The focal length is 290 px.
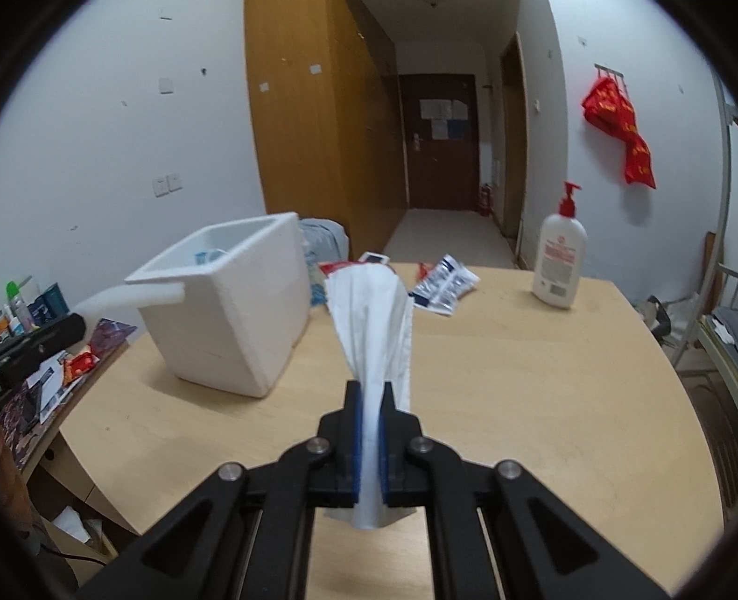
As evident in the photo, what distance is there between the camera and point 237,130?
1409 mm

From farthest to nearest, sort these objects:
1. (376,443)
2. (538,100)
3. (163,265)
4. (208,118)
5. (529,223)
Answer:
1. (529,223)
2. (538,100)
3. (208,118)
4. (163,265)
5. (376,443)

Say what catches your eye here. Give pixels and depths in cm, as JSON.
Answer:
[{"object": "foam box", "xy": [228, 306], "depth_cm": 23.8}, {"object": "folded white tissue", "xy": [372, 315], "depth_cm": 12.7}, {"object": "round wooden table", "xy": [531, 395], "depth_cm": 26.4}, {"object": "white pump bottle", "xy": [559, 259], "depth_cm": 36.4}]

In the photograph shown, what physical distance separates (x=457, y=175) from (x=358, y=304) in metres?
4.115

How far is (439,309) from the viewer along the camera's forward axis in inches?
16.65

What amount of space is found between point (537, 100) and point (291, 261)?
2.054m

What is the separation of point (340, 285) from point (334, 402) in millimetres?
188

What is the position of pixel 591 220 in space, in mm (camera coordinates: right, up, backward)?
(1238, 464, -1198)

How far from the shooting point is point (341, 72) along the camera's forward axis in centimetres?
137.5

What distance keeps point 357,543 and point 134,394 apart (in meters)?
0.376

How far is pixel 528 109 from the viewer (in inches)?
60.81

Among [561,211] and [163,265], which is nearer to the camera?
[163,265]

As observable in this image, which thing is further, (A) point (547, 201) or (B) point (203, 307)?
(A) point (547, 201)

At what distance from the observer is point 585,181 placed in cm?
111.3

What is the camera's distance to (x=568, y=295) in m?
0.375

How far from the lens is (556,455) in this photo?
0.196 m

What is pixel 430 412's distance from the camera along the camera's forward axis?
26.8cm

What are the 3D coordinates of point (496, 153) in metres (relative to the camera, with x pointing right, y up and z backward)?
(1.559, 1.819, -2.946)
